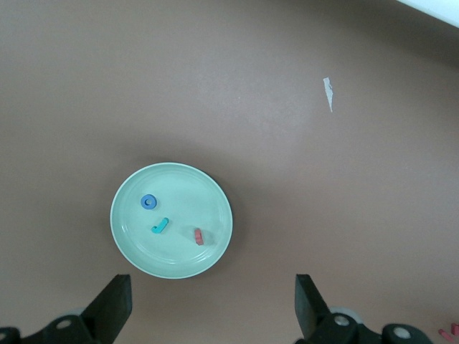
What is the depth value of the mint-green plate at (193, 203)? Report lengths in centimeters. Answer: 46.8 centimeters
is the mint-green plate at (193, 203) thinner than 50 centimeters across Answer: yes
